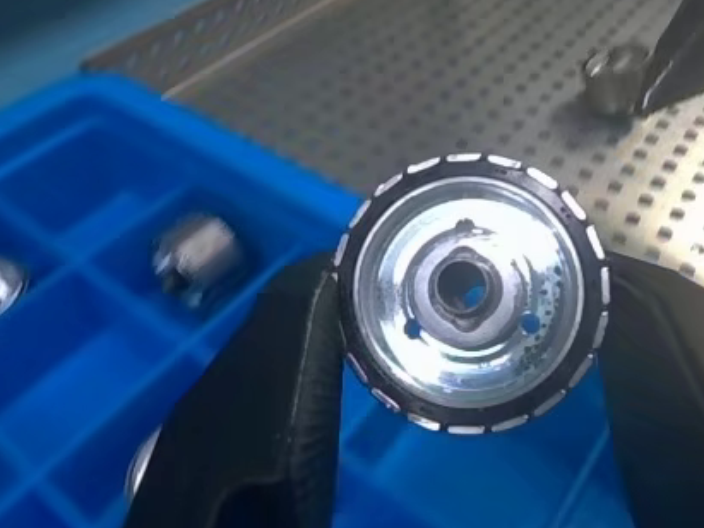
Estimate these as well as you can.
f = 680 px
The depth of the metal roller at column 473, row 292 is 4.0 inches.
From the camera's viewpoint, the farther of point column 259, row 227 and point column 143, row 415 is point column 259, row 227.
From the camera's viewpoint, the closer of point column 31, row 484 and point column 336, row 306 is point column 336, row 306.
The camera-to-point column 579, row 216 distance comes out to 3.7 inches.
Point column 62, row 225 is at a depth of 10.6 inches.
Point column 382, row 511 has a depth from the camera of 7.0 inches.
